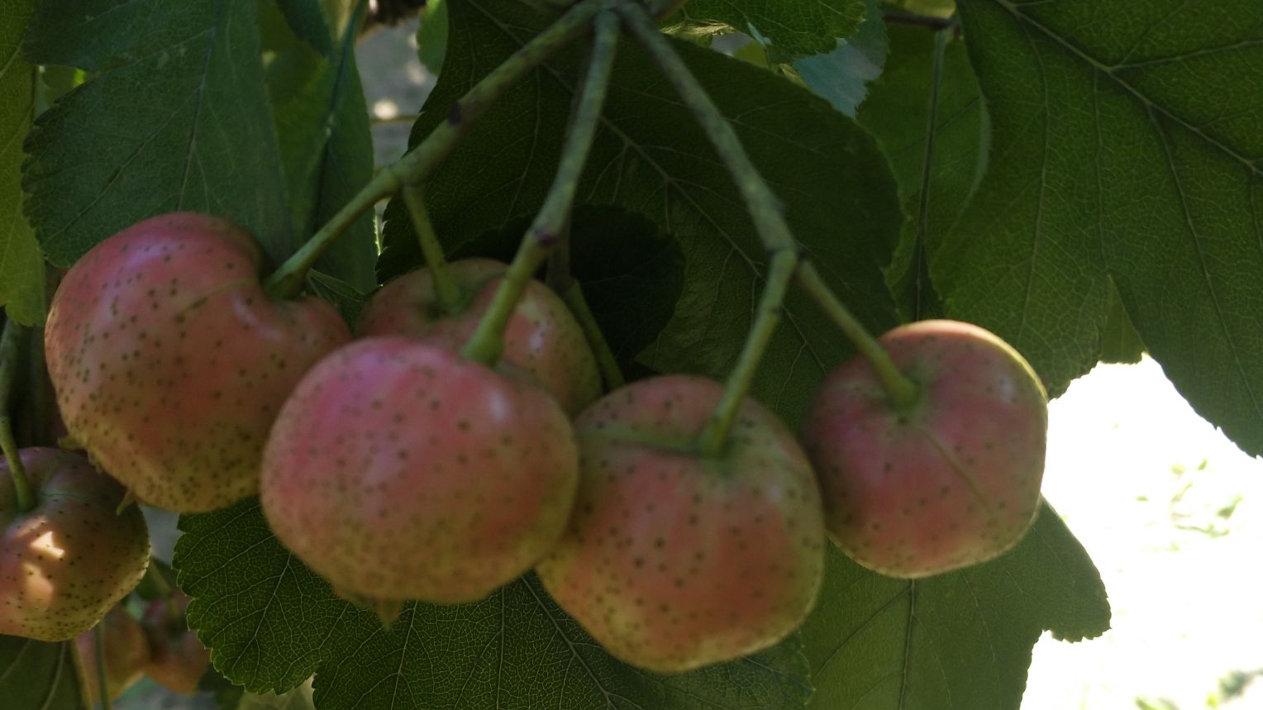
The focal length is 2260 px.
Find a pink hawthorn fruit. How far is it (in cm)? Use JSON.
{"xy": [418, 471], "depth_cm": 14.3}
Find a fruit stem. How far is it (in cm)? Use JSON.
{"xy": [764, 202], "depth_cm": 15.1}
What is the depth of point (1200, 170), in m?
0.21
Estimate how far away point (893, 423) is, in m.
0.16
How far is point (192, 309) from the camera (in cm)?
15.8
